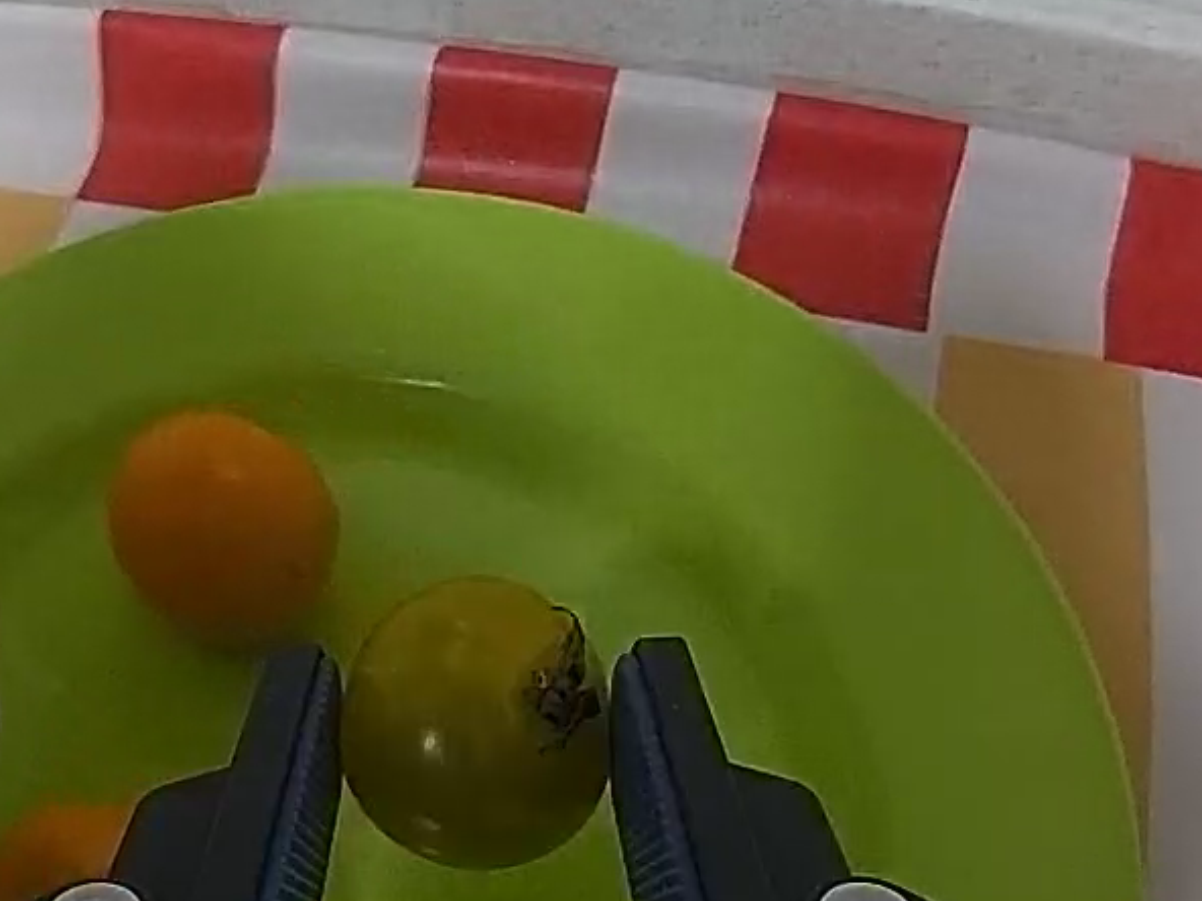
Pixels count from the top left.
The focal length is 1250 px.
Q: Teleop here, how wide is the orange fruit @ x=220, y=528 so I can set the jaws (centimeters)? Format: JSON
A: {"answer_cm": 3.4}
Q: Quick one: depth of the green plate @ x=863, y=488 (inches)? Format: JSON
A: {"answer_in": 6.8}
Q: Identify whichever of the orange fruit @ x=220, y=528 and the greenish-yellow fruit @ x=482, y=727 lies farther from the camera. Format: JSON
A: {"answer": "orange fruit"}
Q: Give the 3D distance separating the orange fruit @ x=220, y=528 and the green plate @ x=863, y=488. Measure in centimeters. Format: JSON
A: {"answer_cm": 9.0}
